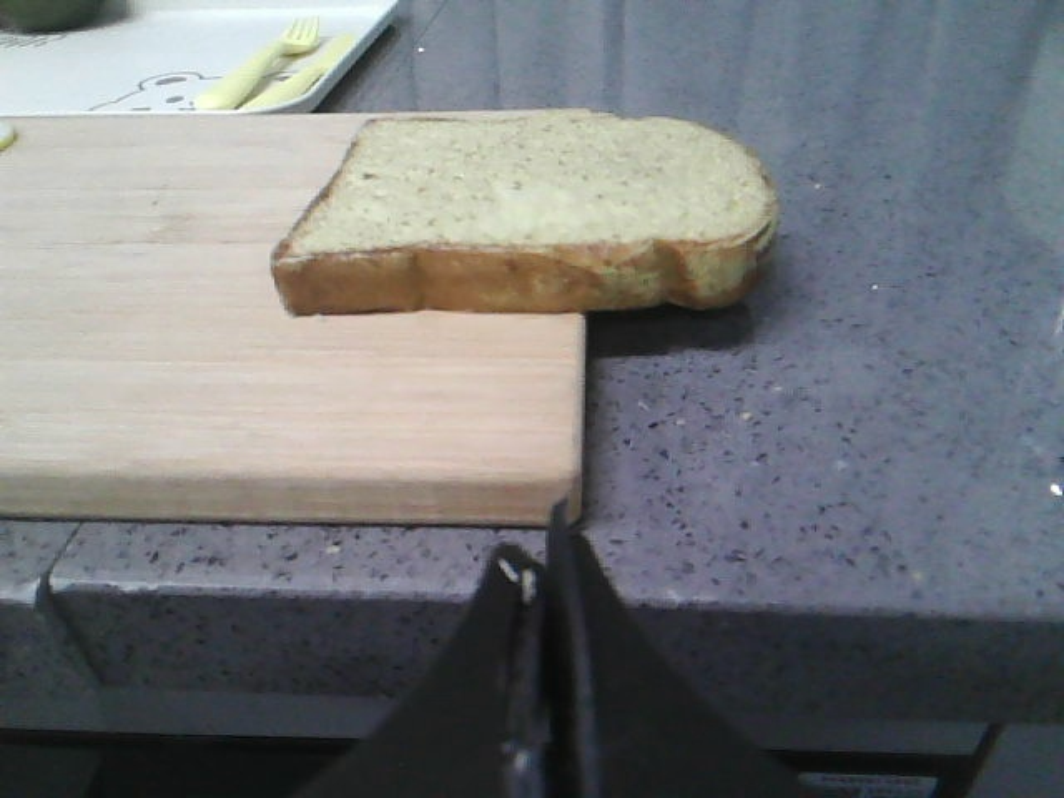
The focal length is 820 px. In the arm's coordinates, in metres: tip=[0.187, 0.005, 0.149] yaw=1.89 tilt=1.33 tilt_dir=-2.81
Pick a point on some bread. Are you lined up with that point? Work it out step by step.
Bread: at (556, 211)
Going straight down, the gripper lands at: (564, 771)
Offset right in the image ≈ 0.005 m
Offset up in the image ≈ 0.152 m
Image right, in the arm's axes = (cos(yaw), sin(yaw)) = (cos(1.89), sin(1.89)) = (-0.314, 0.949)
Image up, in the arm's axes = (-sin(yaw), cos(yaw)) = (-0.949, -0.314)
Move = offset right * image right + offset up * image up = 0.005 * (-0.314, 0.949) + 0.152 * (-0.949, -0.314) = (-0.146, -0.043) m
Goal = tip + move = (0.187, 0.005) + (-0.146, -0.043) = (0.041, -0.038) m
Length of the move = sqrt((-0.146)^2 + (-0.043)^2) = 0.152 m
Lined up (within 0.02 m)? 0.152 >= 0.02, so no
